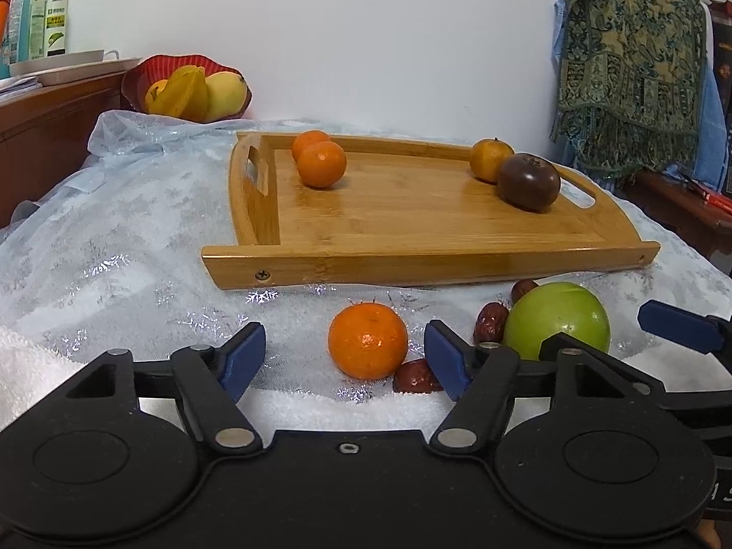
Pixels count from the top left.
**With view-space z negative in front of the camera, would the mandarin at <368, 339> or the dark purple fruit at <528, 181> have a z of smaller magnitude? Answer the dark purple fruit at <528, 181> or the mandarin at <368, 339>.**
the mandarin

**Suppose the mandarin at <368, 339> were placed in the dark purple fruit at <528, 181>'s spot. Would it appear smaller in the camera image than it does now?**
yes

